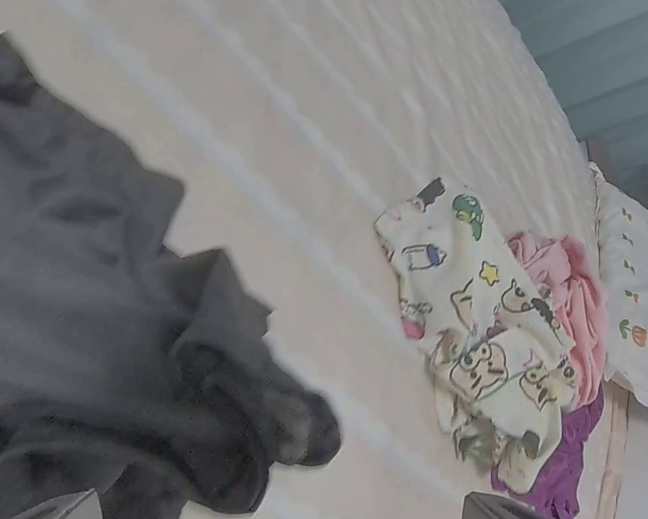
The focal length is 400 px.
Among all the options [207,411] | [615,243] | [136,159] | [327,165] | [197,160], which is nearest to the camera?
[207,411]

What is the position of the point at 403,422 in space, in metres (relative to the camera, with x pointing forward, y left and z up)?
(0.296, -0.065, -0.127)

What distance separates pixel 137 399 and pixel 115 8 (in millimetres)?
232

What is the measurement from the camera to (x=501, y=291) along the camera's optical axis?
1.153 feet

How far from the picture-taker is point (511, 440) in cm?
31.0

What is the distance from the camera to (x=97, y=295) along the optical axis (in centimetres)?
14.9

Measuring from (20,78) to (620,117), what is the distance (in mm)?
1730

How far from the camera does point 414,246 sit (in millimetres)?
333

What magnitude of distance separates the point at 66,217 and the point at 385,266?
23.2cm

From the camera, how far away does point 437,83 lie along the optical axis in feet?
1.552

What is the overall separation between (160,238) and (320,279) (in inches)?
4.66

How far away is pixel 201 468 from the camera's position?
0.538ft

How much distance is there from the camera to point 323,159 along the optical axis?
0.977 feet

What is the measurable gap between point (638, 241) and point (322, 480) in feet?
3.788

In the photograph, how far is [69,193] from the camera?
5.97 inches

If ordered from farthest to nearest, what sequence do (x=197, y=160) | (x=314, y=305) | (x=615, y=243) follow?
(x=615, y=243) > (x=314, y=305) > (x=197, y=160)

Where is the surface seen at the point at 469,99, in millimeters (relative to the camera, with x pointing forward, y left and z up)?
(535, -206, 226)

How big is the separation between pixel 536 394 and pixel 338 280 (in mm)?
197

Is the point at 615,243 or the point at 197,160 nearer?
the point at 197,160

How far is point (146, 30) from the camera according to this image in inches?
8.65

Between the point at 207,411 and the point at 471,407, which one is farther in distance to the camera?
the point at 471,407

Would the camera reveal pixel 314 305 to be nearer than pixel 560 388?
Yes

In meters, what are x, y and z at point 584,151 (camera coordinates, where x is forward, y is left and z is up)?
(1.388, -0.999, 0.431)
